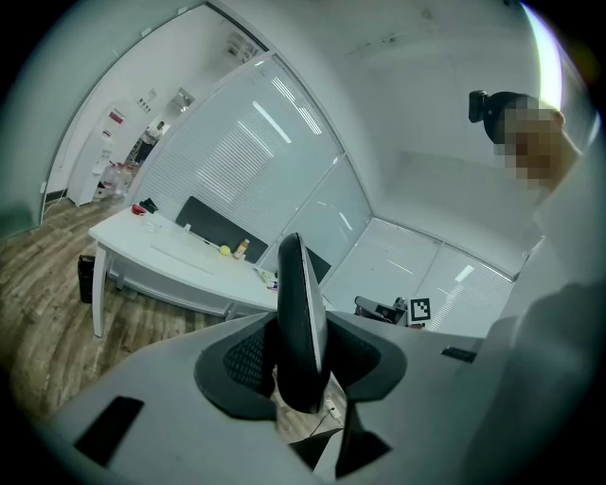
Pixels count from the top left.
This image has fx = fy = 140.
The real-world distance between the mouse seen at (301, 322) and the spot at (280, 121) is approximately 1.28 m.
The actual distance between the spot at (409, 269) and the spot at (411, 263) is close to 0.08 m.
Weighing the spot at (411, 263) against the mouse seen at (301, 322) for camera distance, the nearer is the mouse seen at (301, 322).
